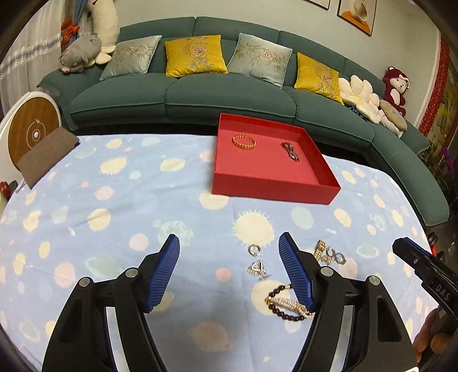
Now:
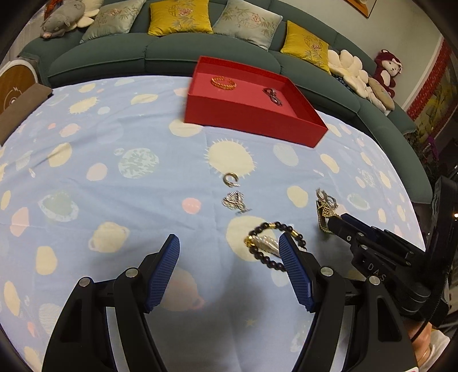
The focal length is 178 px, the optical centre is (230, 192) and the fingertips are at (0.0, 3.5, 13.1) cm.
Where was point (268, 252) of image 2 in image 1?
[283, 308]
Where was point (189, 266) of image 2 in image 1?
[222, 321]
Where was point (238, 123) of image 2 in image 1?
[260, 192]
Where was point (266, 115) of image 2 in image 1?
[285, 185]
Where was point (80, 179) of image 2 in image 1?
[124, 247]
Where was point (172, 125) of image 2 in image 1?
[202, 197]
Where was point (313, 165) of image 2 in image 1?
[327, 224]
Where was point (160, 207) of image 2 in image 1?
[198, 276]
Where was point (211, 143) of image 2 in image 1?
[238, 216]
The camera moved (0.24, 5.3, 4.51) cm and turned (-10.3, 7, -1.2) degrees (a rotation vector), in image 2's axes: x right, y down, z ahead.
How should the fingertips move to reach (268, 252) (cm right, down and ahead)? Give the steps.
In image 1: (283, 308)
Lens distortion: too large to triangulate
Depth ≈ 17.1 cm
Right of the camera ≈ 3.9 cm
Down from the camera ≈ 6.1 cm
From the fingertips = (right, down, depth) - fingertips = (3.9, 6.1, 17.1) - (0.0, 3.5, 13.1) = (3.9, 2.6, 4.0) cm
If I closed now, would that point be between the fingertips? no
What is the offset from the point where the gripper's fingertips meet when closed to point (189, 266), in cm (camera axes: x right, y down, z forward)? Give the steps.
In image 1: (222, 321)
Lens distortion: too large to triangulate
Depth ≈ 14.6 cm
Right of the camera ≈ -3.6 cm
Down from the camera ≈ 6.6 cm
From the fingertips = (right, down, depth) - fingertips = (-3.6, 6.6, 14.6) - (0.0, 3.5, 13.1) = (-3.6, 3.1, 1.5) cm
If I closed now, would that point be between the fingertips? no
